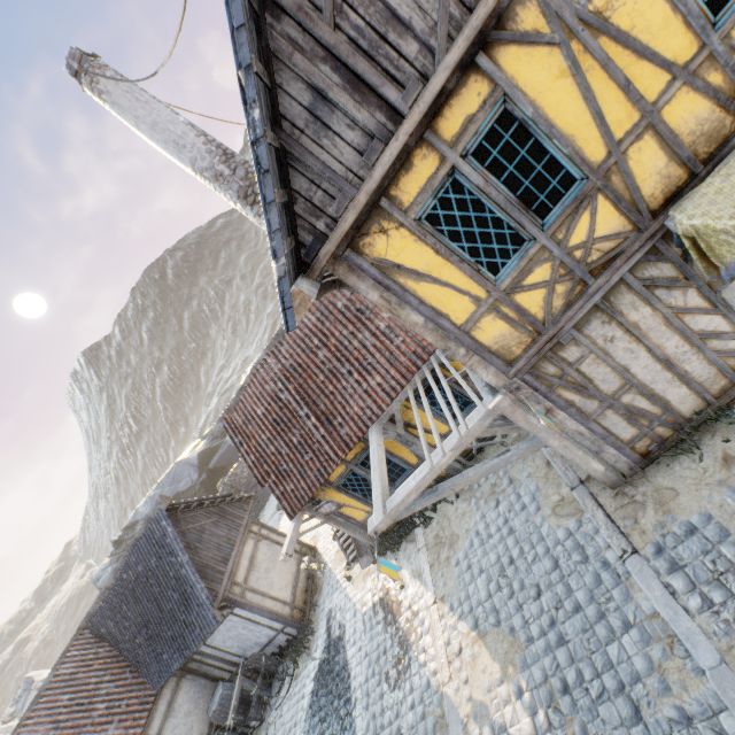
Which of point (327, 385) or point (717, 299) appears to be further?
point (327, 385)

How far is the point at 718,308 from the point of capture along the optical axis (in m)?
4.80

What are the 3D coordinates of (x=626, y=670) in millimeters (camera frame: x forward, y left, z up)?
(4770, -3361, -3927)

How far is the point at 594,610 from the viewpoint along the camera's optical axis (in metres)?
5.43

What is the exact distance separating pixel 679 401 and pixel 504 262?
3553 mm

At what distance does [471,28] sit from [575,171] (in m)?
1.80

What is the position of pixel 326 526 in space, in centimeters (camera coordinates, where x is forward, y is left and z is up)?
(1493, 166, -646)

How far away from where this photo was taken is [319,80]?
11.2 feet

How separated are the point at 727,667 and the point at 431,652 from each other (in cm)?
496

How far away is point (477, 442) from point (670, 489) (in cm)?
404

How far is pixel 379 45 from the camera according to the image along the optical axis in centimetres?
333

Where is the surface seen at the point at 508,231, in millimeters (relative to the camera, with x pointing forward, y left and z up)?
(4293, -1643, 1590)

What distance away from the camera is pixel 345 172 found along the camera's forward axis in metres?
3.76

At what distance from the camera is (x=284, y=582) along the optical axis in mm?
12695

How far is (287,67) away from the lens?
338 centimetres

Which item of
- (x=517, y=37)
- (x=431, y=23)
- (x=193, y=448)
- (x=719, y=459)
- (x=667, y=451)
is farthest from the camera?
(x=193, y=448)

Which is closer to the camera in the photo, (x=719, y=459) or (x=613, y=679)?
(x=613, y=679)

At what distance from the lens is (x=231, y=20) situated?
2.75 metres

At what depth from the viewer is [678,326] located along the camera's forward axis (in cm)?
486

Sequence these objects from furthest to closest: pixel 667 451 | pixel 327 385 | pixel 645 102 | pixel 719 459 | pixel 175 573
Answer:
pixel 175 573, pixel 327 385, pixel 667 451, pixel 719 459, pixel 645 102

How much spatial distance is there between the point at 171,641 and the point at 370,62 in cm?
1509

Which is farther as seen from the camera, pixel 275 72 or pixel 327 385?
pixel 327 385

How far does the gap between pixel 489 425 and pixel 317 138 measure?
14.4 feet
